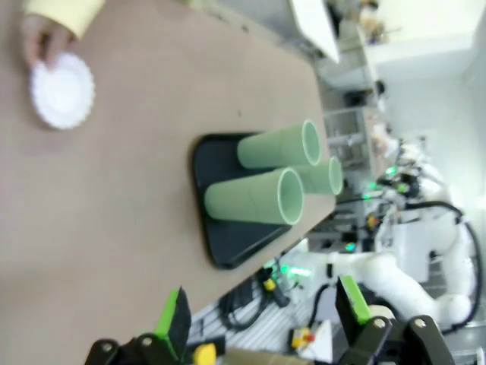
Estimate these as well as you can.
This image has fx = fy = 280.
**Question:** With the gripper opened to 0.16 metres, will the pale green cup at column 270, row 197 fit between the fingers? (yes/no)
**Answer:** Yes

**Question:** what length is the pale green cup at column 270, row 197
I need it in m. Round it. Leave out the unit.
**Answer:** 0.17

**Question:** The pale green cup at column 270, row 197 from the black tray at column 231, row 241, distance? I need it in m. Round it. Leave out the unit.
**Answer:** 0.18

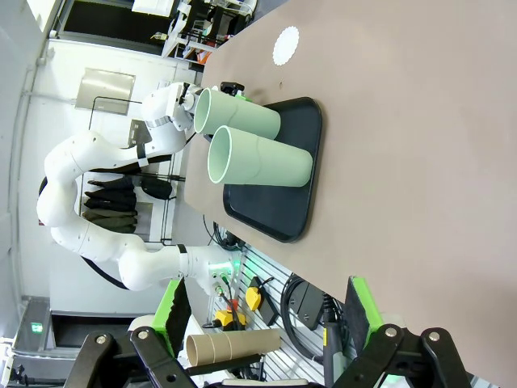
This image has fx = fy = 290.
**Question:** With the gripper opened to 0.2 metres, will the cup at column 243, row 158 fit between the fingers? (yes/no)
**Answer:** Yes

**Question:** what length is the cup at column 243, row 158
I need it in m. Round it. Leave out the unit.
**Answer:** 0.17

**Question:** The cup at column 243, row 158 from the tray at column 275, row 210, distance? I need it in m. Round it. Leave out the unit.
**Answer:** 0.19

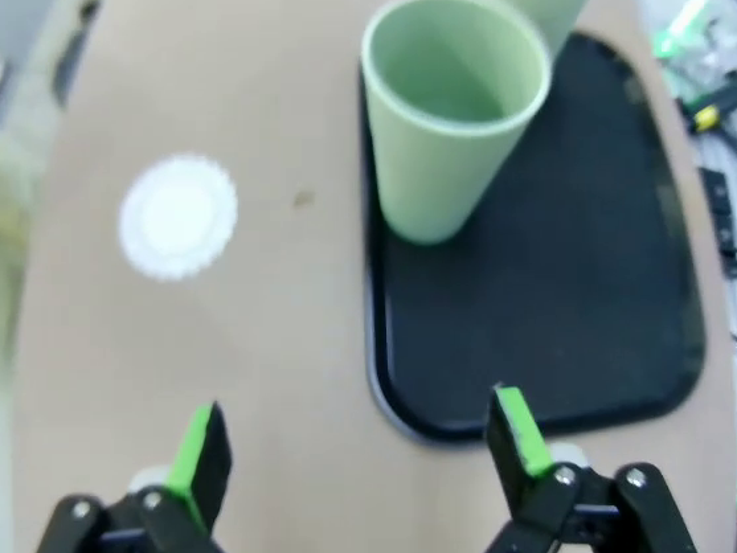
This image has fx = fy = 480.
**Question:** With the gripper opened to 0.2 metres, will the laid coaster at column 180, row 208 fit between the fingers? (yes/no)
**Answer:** Yes

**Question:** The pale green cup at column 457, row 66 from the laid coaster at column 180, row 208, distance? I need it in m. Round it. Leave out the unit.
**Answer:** 0.23

